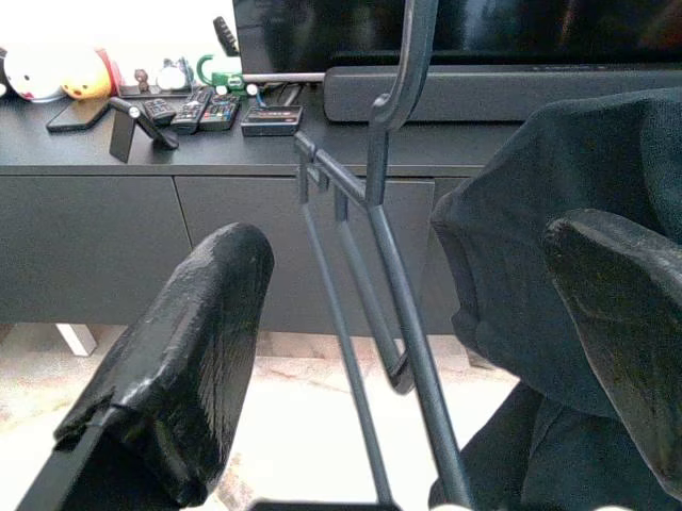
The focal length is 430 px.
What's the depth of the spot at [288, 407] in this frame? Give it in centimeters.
96.4 cm
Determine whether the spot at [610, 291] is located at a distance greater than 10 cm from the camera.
no
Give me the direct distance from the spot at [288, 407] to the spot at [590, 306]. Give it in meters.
0.957 m
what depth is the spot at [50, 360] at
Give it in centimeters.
108.2 cm
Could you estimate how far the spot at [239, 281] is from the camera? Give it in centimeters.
7.6 cm
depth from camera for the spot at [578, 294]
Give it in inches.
3.5 in
